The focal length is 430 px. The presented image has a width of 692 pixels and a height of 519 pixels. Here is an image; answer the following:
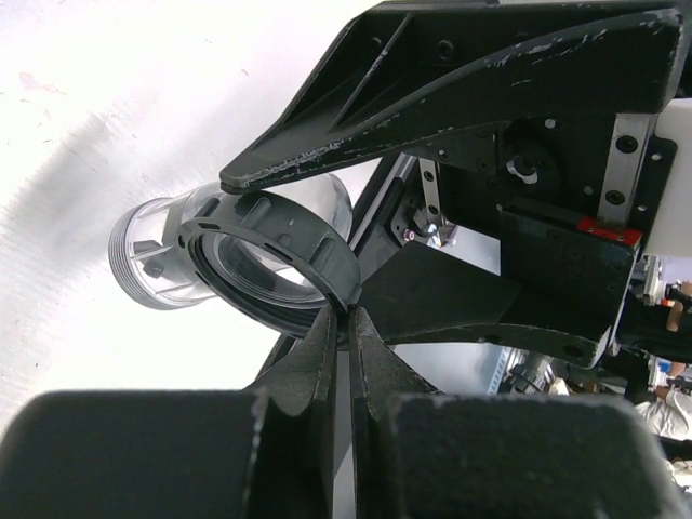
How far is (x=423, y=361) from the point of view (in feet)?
1.904

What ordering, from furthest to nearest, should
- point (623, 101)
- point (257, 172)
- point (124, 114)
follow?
1. point (124, 114)
2. point (257, 172)
3. point (623, 101)

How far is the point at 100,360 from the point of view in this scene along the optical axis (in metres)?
0.270

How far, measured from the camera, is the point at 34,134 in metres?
0.230

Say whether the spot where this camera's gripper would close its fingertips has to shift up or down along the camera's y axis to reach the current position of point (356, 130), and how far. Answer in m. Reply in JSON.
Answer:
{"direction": "up", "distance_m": 0.058}

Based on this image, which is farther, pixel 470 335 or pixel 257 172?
pixel 470 335

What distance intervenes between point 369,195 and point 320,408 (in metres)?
0.400

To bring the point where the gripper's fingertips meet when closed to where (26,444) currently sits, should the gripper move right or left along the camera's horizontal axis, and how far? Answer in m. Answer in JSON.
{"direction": "left", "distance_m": 0.022}

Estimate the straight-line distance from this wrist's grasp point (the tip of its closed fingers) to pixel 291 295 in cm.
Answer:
3.4

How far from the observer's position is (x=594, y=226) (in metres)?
0.154

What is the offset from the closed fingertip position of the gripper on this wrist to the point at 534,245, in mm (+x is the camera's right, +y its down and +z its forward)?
(79, -26, 23)

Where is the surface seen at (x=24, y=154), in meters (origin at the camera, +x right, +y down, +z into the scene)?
(-0.172, -0.061, 0.228)

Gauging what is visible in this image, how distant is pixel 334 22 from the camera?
38.6cm

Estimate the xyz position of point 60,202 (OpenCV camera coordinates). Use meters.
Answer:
(-0.162, -0.037, 0.243)

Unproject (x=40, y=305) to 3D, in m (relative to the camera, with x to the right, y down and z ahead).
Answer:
(-0.173, 0.022, 0.242)

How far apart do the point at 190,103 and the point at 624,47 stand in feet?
0.878

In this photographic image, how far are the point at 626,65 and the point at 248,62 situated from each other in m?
0.286

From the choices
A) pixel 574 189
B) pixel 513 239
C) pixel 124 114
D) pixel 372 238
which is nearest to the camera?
pixel 574 189

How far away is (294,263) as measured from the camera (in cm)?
12.9

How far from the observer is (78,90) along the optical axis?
24.3 cm

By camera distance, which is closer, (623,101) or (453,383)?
(623,101)

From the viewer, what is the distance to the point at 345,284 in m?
0.134

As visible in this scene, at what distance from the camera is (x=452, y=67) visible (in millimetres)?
140

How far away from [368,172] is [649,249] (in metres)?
0.328

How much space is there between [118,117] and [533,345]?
265 millimetres

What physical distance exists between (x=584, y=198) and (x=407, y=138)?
0.257 feet

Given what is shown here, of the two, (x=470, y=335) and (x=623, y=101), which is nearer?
(x=623, y=101)
